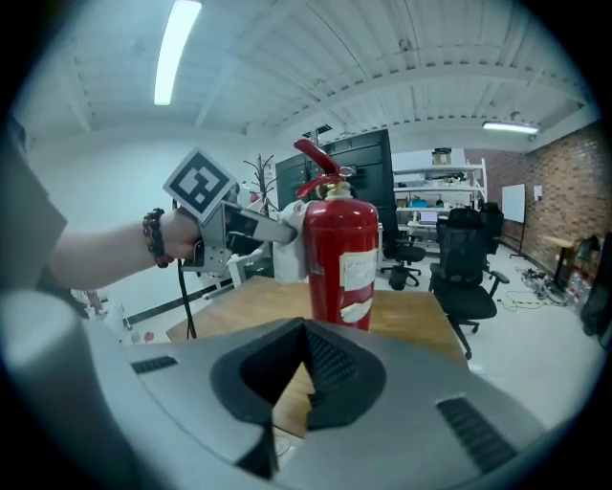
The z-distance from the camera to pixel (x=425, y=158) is 2.529 metres.
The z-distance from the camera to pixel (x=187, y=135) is 1.530 metres.
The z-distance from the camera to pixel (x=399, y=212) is 2.982 metres.
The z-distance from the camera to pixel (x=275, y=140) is 2.652 metres.
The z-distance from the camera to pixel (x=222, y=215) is 0.157 metres.
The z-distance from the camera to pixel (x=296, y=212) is 0.230 metres.
